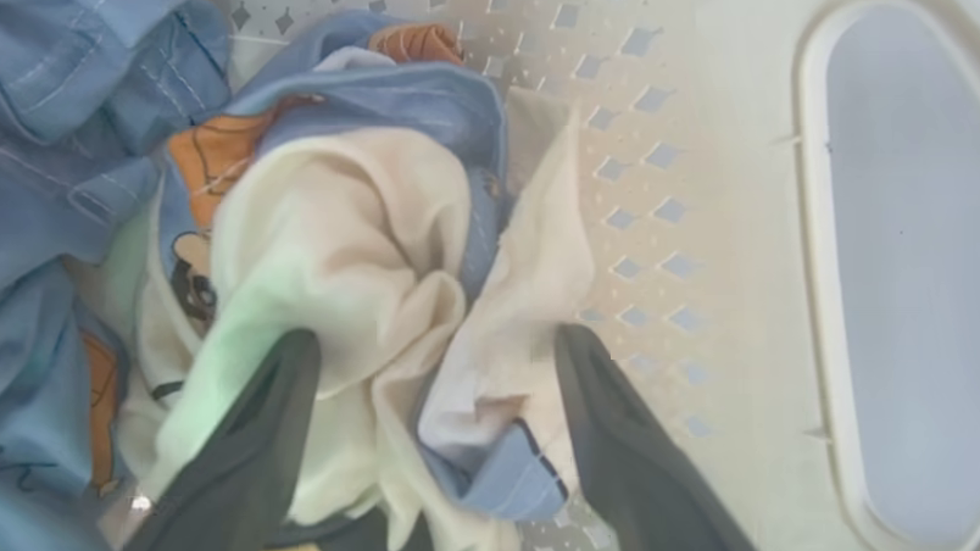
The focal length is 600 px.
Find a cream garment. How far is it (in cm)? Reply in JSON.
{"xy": [343, 217], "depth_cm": 9.2}
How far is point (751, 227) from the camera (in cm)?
12.0
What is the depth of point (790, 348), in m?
0.12
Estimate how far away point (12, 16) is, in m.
0.12
